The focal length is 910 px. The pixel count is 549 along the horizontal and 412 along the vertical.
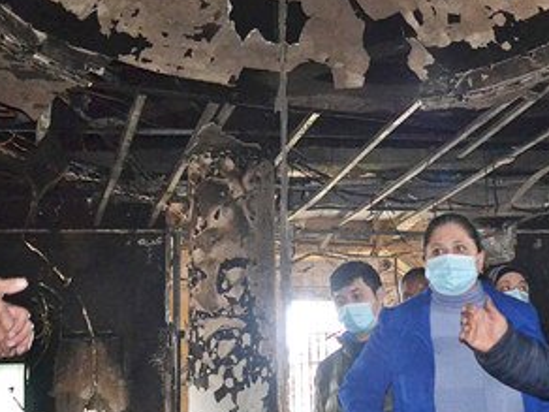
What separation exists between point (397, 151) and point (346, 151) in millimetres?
765

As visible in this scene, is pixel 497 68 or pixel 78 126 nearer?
pixel 497 68

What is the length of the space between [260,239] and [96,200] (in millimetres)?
4524

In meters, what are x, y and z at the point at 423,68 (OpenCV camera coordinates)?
(0.50, -0.46, 3.04)

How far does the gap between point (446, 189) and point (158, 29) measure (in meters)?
9.74

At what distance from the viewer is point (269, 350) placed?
853 centimetres

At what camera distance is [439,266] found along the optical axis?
3615 mm

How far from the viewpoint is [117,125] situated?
920 centimetres

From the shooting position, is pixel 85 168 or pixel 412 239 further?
pixel 412 239

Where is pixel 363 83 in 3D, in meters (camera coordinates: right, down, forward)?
(0.30, -0.41, 3.06)

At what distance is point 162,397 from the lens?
12309mm

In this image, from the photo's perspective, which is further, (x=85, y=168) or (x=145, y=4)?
(x=85, y=168)

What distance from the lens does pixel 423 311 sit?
372cm

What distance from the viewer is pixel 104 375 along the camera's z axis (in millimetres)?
12328

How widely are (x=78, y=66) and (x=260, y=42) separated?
26.3 inches

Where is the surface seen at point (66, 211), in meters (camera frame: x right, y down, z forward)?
(-2.80, 0.08, 12.78)

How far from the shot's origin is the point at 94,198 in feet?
41.6

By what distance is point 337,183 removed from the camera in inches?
468

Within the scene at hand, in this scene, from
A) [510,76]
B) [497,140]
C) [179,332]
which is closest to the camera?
[510,76]

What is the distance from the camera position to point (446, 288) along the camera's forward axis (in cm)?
362

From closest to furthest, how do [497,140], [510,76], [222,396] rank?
[510,76] → [222,396] → [497,140]

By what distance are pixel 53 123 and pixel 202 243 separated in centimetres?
207

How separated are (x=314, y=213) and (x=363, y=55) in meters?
11.1
